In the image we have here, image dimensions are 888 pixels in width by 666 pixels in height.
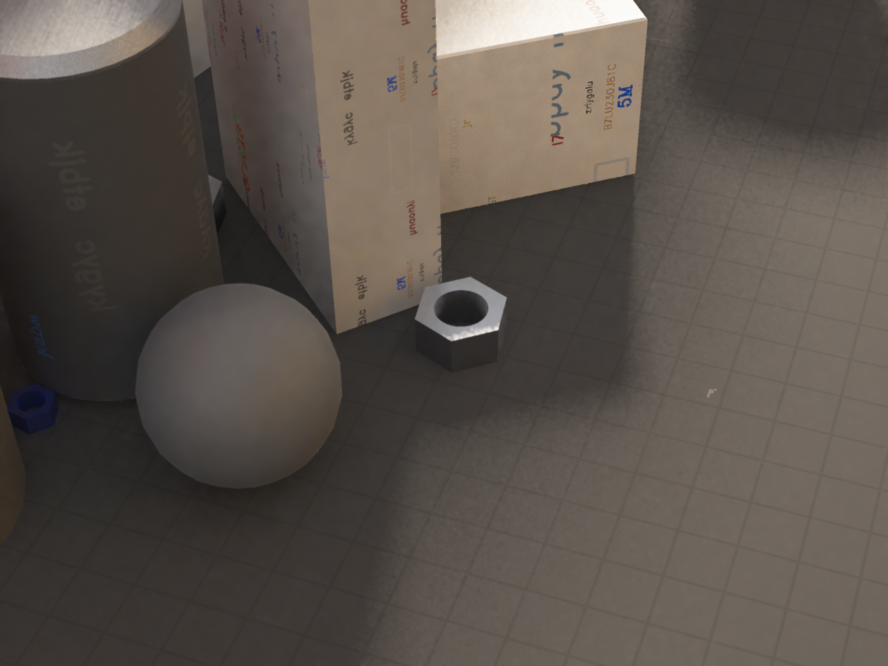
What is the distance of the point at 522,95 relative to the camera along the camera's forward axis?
1.702 feet

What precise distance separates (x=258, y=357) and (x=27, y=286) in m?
0.078

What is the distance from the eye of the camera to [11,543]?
44.0cm

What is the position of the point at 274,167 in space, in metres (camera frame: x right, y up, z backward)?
(-0.053, 0.052, -0.500)

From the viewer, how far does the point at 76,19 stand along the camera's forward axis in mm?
409

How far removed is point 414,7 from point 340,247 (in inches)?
3.12

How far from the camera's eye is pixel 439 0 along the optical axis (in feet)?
1.717

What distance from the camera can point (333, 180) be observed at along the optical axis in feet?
1.507

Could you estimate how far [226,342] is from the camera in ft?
1.371

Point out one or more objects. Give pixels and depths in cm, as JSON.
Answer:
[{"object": "nut", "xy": [29, 401], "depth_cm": 47.7}]

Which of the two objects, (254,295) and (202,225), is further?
(202,225)

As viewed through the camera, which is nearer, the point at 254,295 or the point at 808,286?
the point at 254,295

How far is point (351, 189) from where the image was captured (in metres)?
0.465

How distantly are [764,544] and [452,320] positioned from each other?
124 millimetres

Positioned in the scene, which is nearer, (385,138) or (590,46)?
(385,138)

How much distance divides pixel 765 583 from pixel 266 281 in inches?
7.48

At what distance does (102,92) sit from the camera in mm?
404

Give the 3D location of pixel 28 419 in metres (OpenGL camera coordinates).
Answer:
(-0.121, -0.025, -0.466)
